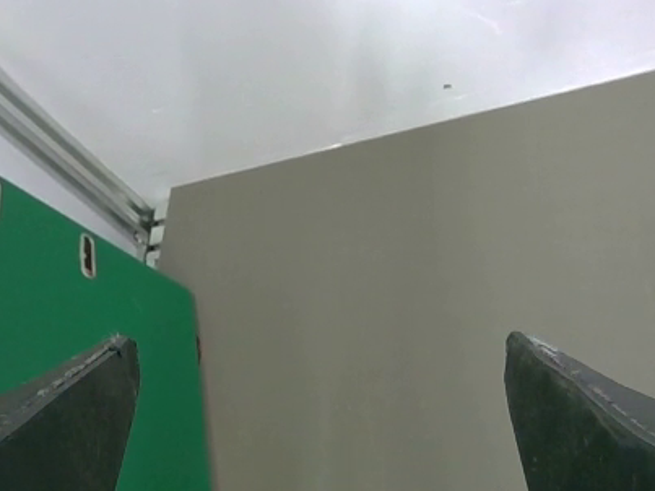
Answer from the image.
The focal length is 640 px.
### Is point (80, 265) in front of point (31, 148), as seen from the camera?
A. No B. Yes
B.

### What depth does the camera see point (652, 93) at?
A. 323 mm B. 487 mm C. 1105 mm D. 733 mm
B.

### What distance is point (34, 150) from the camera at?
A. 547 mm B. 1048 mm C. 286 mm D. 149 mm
A.

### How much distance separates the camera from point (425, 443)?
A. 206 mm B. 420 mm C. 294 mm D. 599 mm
B.

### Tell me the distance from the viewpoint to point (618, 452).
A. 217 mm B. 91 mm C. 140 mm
B.

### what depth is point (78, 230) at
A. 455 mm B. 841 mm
A.

